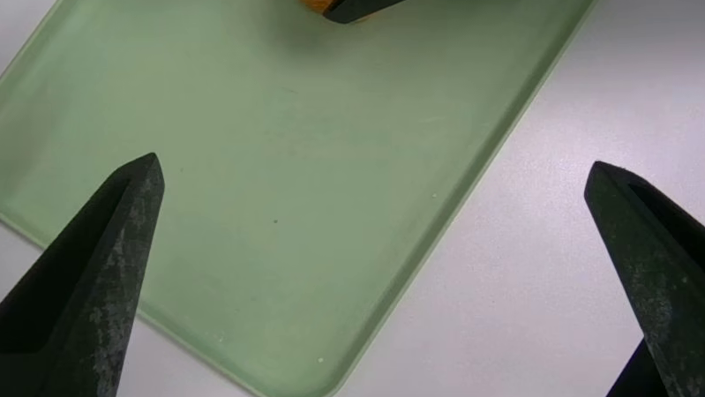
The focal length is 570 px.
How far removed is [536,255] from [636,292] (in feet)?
0.843

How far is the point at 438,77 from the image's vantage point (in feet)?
1.170

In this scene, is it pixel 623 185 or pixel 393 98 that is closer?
pixel 623 185

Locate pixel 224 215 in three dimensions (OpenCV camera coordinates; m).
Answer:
(-0.078, 0.010, 0.344)

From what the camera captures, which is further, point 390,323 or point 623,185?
point 390,323

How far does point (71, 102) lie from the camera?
34.2cm

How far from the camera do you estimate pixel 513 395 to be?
1.147 ft

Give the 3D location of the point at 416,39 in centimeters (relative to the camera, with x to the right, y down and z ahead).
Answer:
(4.0, -9.9, 35.7)

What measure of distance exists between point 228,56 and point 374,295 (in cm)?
17.2

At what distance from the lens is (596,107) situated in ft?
1.190

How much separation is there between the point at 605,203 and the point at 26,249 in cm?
33.5

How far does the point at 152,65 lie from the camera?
1.138 feet

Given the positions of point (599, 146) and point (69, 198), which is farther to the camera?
point (599, 146)

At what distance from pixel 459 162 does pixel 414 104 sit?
0.149 ft

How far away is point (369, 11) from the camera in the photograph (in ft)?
0.963

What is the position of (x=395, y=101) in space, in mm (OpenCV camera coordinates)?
(26, -60, 354)

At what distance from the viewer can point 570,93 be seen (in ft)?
1.189

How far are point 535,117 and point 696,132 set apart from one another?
0.342ft

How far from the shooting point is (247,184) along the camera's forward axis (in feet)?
1.135

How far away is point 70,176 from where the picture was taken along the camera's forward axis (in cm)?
34.0

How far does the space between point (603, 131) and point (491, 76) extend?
0.079 meters
